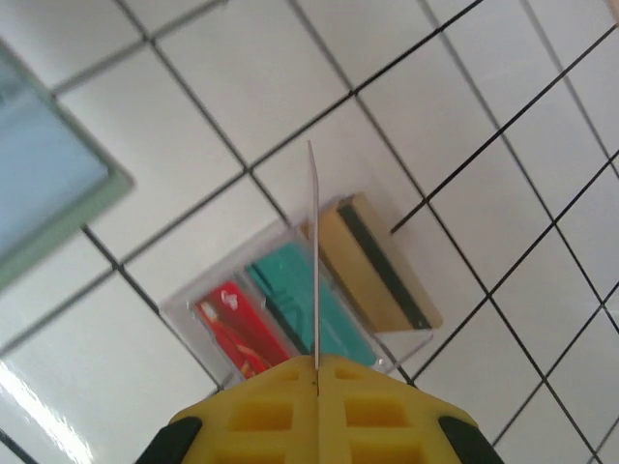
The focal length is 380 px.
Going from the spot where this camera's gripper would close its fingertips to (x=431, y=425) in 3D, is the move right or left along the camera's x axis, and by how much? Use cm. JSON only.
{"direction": "right", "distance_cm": 1.7}

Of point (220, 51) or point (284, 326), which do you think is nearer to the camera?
point (284, 326)

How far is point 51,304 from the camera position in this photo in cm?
21.3

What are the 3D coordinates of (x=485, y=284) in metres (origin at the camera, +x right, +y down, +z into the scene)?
(0.147, 0.041, 0.318)

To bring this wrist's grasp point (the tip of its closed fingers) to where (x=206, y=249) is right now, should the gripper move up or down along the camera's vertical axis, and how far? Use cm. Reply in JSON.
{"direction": "up", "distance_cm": 2.6}

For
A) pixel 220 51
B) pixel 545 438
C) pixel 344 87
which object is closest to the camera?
pixel 220 51

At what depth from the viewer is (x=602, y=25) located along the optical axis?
1.226 feet

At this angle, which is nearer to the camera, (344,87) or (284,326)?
(284,326)

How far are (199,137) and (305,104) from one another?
7.7cm

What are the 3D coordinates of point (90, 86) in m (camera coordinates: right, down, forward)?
(-0.129, -0.088, 0.223)

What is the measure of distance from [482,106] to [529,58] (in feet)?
0.25

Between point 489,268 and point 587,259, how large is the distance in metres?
0.12

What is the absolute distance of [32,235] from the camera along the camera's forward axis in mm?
209

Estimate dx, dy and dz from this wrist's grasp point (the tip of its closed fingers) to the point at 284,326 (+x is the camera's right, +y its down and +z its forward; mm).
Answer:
(-16, 16, 122)

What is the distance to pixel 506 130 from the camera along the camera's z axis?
32.9cm

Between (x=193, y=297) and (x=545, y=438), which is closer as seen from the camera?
(x=193, y=297)

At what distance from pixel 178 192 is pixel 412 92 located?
0.19m

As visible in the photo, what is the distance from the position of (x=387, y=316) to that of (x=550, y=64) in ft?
0.98

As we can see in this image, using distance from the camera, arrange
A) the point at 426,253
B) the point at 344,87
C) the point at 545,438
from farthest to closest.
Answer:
the point at 545,438
the point at 426,253
the point at 344,87

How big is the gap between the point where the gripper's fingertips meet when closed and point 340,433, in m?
0.03

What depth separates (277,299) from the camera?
0.22 metres

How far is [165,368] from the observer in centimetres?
23.3

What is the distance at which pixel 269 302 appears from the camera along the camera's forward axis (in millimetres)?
211

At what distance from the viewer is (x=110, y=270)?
0.735 ft

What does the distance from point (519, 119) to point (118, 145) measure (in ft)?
1.06

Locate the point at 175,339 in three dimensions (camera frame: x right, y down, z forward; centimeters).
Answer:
(-8.2, 6.4, 23.5)

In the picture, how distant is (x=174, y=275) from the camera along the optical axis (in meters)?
0.24
